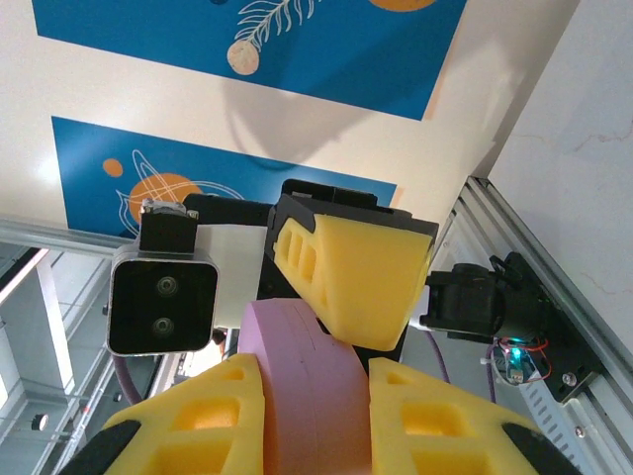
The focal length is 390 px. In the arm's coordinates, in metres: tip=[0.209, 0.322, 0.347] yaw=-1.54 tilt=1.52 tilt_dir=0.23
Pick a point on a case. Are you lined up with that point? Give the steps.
Case: pixel (307, 376)
Spot straight below the gripper: right of the image
Offset right in the image ~ 0.012 m (measured parallel to the ground, though from here the point appears left of the landing spot)
Offset up in the image ~ -0.008 m
Image right, in the arm's axes = (cos(yaw), sin(yaw)) = (cos(-1.54), sin(-1.54)) = (0.031, -1.000)
Image up, in the arm's axes = (-sin(yaw), cos(yaw)) = (1.000, 0.031)
Move = offset right * image right + offset up * image up = 0.012 * (0.031, -1.000) + (-0.008) * (1.000, 0.031) = (-0.008, -0.012) m
Target = tip + move = (0.209, 0.322) + (-0.008, -0.012) = (0.201, 0.310) m
Distance to move = sqrt((-0.008)**2 + (-0.012)**2) = 0.014 m
Lined up (within 0.02 m)? 0.014 < 0.02, so yes
